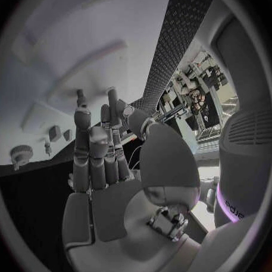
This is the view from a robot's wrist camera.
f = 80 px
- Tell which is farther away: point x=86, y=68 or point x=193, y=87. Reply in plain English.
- It would be point x=193, y=87.
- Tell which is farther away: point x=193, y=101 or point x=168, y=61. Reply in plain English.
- It would be point x=193, y=101.
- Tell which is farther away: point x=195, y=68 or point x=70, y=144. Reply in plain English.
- It would be point x=195, y=68.
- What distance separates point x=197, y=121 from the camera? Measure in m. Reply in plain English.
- 2.37 metres, roughly.
